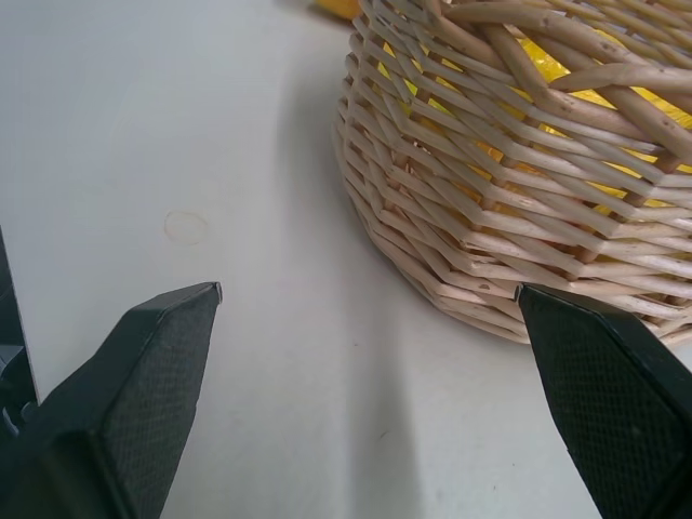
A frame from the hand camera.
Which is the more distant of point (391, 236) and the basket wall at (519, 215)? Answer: point (391, 236)
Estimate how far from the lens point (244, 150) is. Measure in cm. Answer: 19.8 cm
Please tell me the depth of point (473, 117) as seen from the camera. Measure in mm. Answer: 119 mm
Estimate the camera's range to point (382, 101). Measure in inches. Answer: 5.9 in
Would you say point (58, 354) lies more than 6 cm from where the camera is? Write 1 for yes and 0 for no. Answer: 1
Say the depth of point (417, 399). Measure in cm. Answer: 14.1 cm
